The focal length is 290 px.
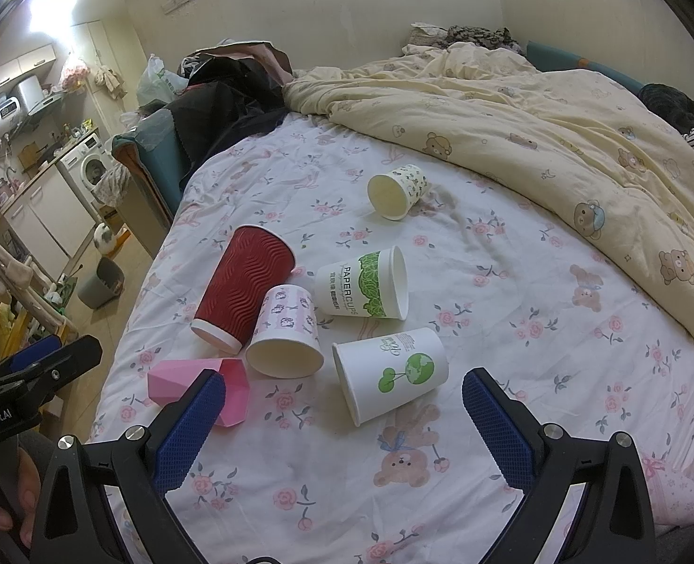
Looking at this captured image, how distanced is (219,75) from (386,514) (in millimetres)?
1324

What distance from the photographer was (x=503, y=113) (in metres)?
0.448

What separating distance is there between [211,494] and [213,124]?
35.79 inches

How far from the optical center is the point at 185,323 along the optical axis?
333mm

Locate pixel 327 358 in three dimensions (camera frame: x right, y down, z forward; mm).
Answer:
(-20, 76, 281)

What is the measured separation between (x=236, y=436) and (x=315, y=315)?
0.472 ft

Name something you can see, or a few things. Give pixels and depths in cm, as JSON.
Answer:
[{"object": "tree cup", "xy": [393, 371], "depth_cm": 20.1}, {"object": "bed", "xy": [520, 334], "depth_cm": 25.4}, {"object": "cream quilt", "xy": [567, 131], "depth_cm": 39.5}]

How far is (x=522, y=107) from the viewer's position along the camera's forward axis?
537 millimetres

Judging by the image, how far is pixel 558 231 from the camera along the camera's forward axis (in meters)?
0.314

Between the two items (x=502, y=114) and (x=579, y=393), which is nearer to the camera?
(x=579, y=393)

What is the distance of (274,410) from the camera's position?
0.251 meters

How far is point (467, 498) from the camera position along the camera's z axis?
0.162m

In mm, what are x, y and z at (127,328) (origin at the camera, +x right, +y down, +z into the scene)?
(-312, 64, 322)

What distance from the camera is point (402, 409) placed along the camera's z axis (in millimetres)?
232

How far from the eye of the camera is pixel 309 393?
0.260m

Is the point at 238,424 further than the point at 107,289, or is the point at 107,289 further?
the point at 107,289

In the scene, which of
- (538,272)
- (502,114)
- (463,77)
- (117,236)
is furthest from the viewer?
(117,236)

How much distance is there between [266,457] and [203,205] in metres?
0.469
